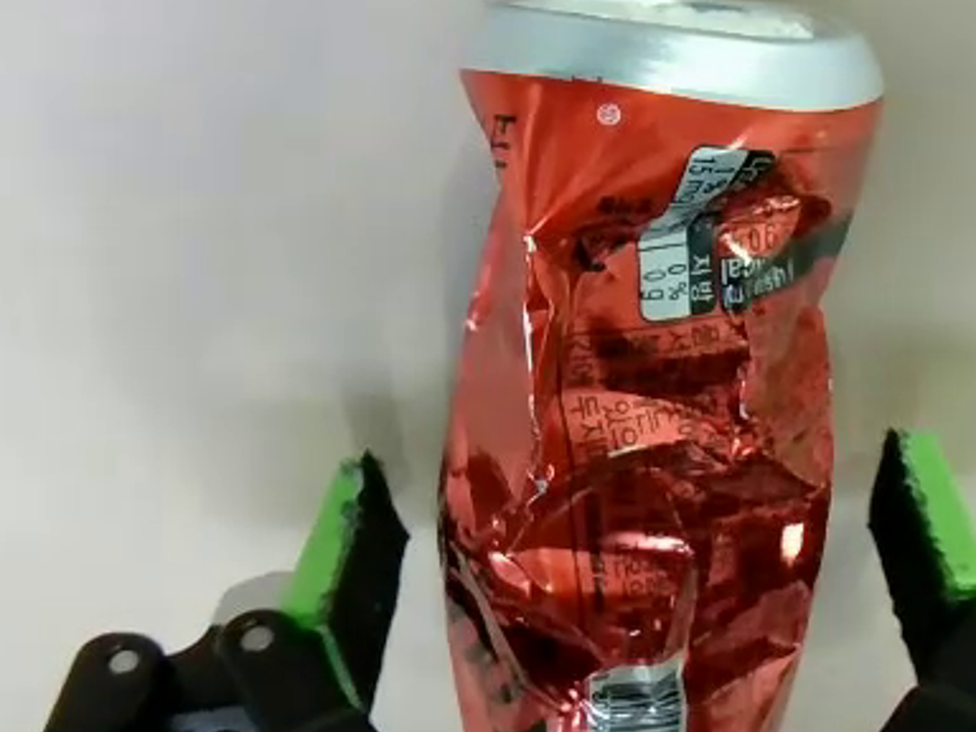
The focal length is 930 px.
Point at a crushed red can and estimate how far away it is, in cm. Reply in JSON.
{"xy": [646, 438], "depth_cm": 10.2}
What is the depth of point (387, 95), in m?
0.129
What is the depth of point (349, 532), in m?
0.129
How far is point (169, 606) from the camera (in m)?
0.163
